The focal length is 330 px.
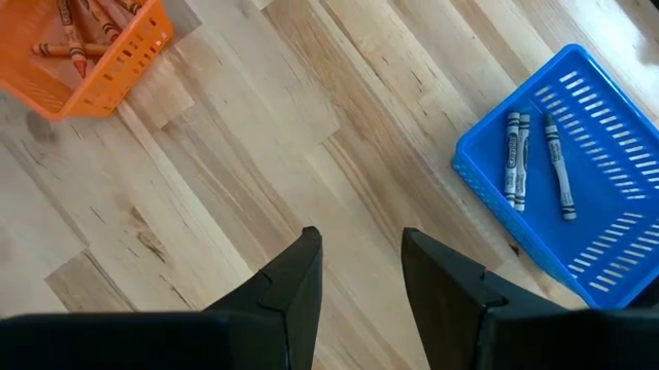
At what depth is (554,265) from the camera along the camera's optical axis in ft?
0.725

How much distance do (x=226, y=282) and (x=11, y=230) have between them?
0.565 ft

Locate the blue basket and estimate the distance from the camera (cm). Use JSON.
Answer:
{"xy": [577, 164], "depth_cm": 27.4}

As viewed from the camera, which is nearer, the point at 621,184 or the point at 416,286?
the point at 416,286

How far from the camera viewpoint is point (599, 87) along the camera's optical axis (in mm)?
227

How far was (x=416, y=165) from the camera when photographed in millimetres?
273

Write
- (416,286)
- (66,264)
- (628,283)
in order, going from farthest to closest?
(66,264)
(628,283)
(416,286)

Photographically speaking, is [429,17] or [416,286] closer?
[416,286]

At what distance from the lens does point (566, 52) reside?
22.0cm

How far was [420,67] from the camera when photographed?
0.909ft

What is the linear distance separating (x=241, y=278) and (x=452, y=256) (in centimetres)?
21.7

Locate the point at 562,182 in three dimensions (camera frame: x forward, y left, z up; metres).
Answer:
(0.267, -0.182, 0.002)

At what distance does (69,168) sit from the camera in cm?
26.3

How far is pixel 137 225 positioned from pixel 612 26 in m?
0.430

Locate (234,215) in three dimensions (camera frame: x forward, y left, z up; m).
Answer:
(0.266, 0.081, -0.024)

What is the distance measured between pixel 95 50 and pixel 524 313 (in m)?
0.325

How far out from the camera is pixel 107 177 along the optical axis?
0.865 feet

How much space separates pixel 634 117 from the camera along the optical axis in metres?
0.223
